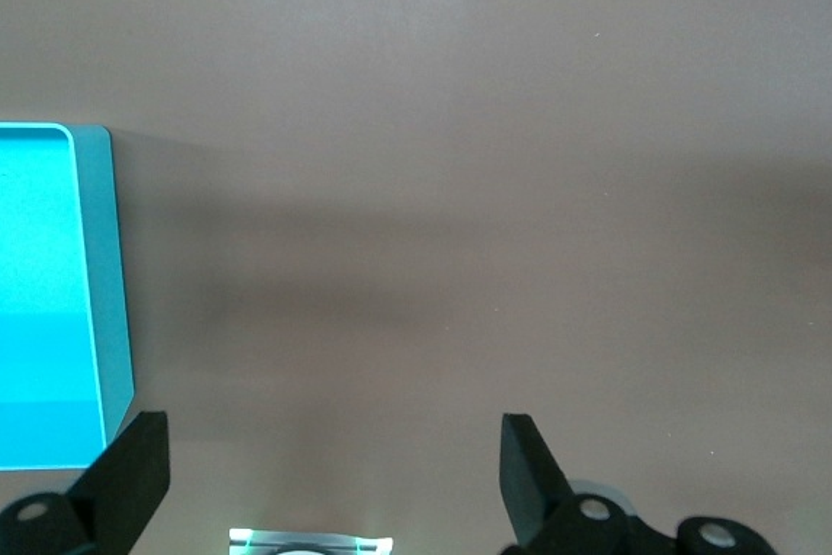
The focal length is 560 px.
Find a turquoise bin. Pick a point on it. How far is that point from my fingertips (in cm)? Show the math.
Where the fingertips would meet: pixel (338, 425), depth ≈ 16.4 cm
Turquoise bin: pixel (18, 372), depth ≈ 60.8 cm
Ahead = object depth - fingertip depth = 60.8 - 16.4 = 44.4 cm
Right of the fingertips ≈ -37.7 cm
Down from the fingertips ≈ 11.2 cm
Total distance = √(ahead² + right² + down²) = √(44.4² + (-37.7)² + 11.2²) = 59.3 cm
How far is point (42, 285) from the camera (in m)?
0.588
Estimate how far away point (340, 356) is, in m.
0.629
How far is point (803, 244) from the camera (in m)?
0.633
